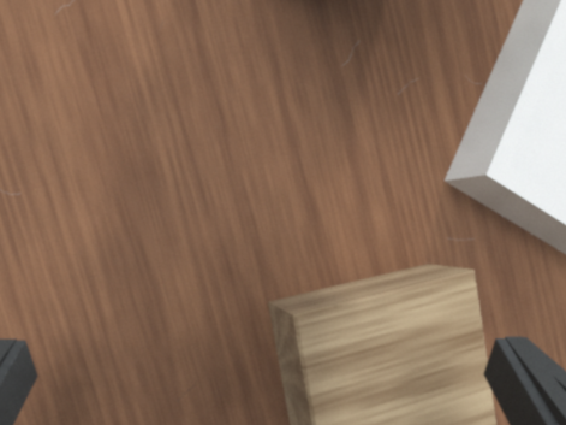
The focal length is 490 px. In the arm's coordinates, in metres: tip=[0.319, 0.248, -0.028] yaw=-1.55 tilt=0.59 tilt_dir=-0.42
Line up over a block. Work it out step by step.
Block: pixel (382, 369)
Spot straight below the gripper: (215, 314)
Offset right in the picture ≈ 0.045 m
Offset up in the picture ≈ -0.013 m
Picture right, in the arm's axes = (cos(yaw), sin(yaw)) = (cos(-1.55), sin(-1.55)) = (0.021, -1.000)
Picture up, in the arm's axes = (-sin(yaw), cos(yaw)) = (1.000, 0.021)
Move = offset right × picture right + offset up × picture up = 0.045 × (0.021, -1.000) + (-0.013) × (1.000, 0.021) = (-0.012, -0.045) m
Goal = tip + move = (0.319, 0.248) + (-0.012, -0.045) = (0.307, 0.203) m
Distance to move = √((-0.012)² + (-0.045)²) = 0.047 m
Lined up before moving (within 0.02 m)? 0.047 ≥ 0.02, so no
